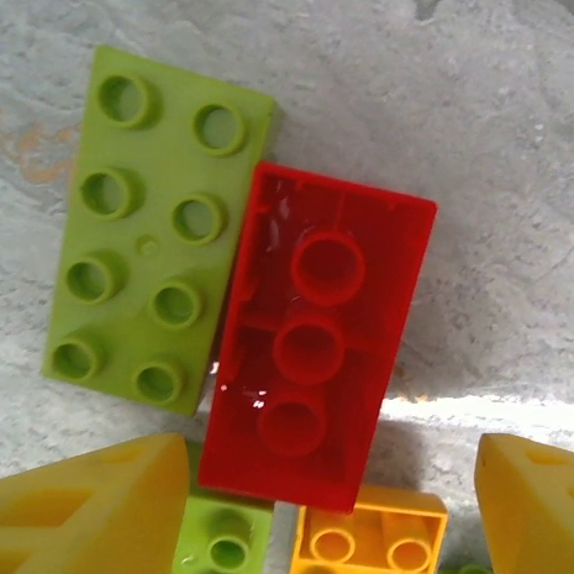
[request] If the green plate at (151, 228) is the target, which direction of camera turn would worsen the aim, right or left?
(A) left
(B) right
[reply] B
[request] If you stood opposite the camera facing the lens, which side is the green plate at (151, 228) on, right or left?
(A) left
(B) right
[reply] B
